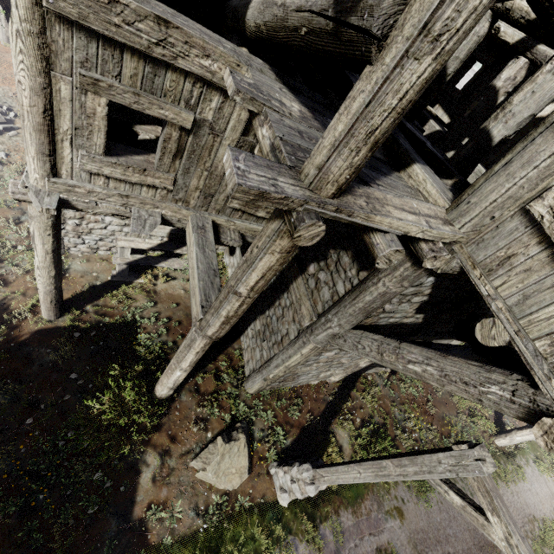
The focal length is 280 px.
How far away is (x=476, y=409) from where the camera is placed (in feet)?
34.9

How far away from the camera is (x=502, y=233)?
10.1 ft

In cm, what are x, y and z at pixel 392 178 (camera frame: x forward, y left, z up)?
(375, -157, 133)

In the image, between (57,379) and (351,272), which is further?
(57,379)

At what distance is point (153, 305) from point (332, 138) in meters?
7.54

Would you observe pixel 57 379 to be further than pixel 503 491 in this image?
No

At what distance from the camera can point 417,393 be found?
981 centimetres

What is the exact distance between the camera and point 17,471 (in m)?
5.27

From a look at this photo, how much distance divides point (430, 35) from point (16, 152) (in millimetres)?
14564

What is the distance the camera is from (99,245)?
27.6ft

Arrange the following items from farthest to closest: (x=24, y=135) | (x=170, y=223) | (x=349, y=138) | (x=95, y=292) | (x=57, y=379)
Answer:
(x=95, y=292), (x=57, y=379), (x=170, y=223), (x=24, y=135), (x=349, y=138)

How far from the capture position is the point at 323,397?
823 centimetres

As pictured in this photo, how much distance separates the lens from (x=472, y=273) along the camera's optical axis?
3246 mm

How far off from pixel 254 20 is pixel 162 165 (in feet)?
7.74

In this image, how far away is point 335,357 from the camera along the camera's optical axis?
6742 mm

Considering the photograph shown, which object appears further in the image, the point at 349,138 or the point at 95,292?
the point at 95,292

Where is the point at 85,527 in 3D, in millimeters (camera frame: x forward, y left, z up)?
(5121, 3545, -4633)

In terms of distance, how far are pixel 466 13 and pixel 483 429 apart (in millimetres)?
12821

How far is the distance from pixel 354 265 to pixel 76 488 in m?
6.77

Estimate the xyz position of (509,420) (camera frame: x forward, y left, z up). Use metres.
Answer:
(11.12, -9.33, -5.75)

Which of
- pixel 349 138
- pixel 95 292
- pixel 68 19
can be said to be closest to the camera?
pixel 349 138

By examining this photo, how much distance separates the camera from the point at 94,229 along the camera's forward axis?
7887mm

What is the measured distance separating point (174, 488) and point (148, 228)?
5371 millimetres
